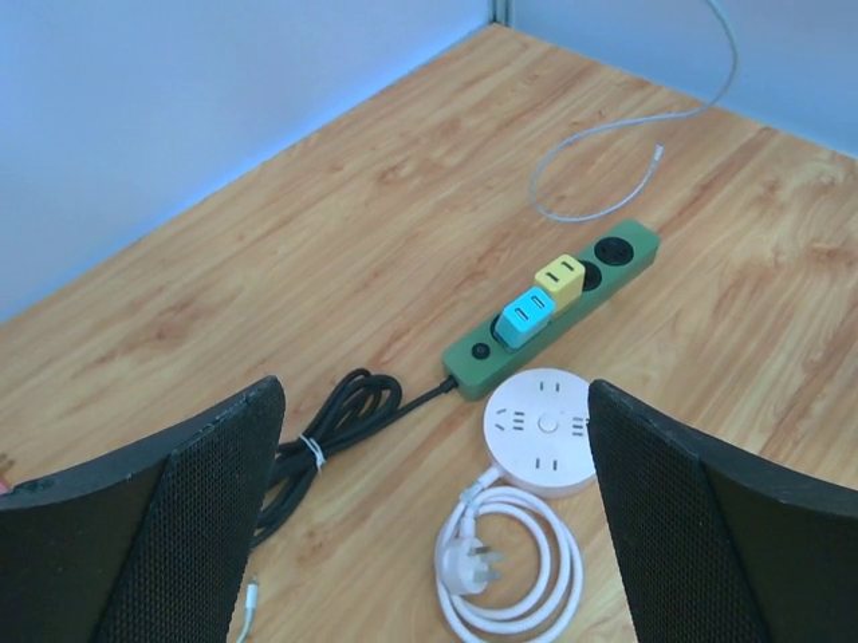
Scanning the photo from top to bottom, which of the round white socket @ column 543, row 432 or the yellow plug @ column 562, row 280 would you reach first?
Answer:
the yellow plug
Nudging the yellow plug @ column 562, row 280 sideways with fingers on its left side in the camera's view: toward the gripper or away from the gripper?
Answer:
away from the gripper
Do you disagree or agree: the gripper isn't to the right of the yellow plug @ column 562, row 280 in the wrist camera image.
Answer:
agree
